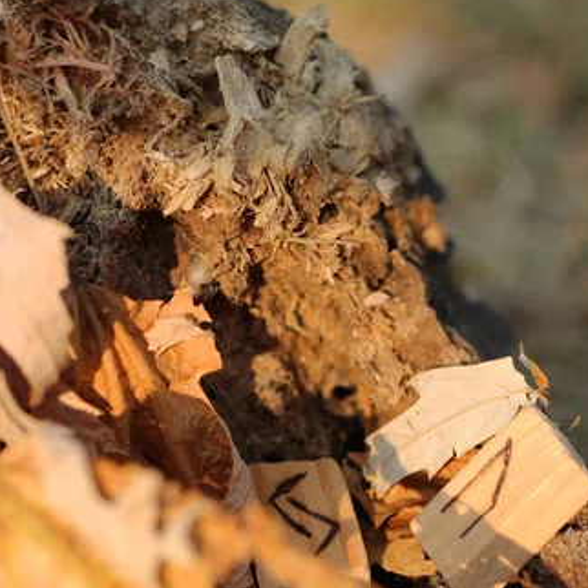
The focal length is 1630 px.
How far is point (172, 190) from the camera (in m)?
0.28
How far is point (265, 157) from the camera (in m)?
0.28
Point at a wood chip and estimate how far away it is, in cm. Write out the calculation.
Location: (504, 506)
Endpoints: (444, 577), (565, 439)
Apparent size = √((565 − 444)² + (577 − 439)²) = 184 px
True size ≈ 2.9 cm
Depth = focal length × true size / apparent size = 1630 × 2.9 / 184 = 25.7 cm
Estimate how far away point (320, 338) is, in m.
0.29
